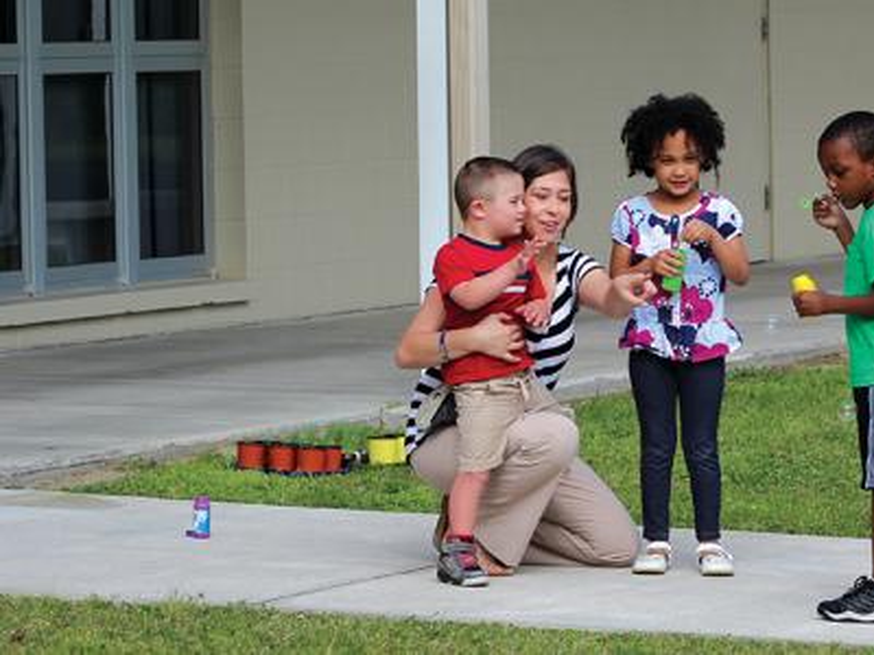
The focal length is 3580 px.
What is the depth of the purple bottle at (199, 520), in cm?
1203.8
